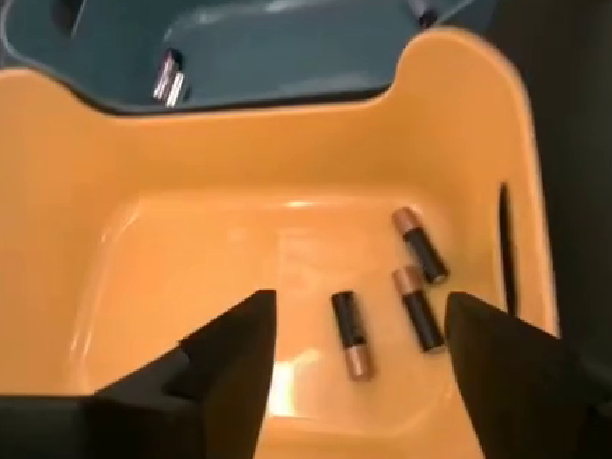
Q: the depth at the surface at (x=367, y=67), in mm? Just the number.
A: 369
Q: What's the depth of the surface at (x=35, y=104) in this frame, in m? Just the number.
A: 0.273
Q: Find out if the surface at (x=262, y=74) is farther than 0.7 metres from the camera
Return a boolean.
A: false
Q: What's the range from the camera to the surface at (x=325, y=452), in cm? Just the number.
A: 23.4
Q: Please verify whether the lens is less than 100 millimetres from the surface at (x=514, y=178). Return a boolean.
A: false
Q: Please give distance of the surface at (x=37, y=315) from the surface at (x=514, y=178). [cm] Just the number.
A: 28.1
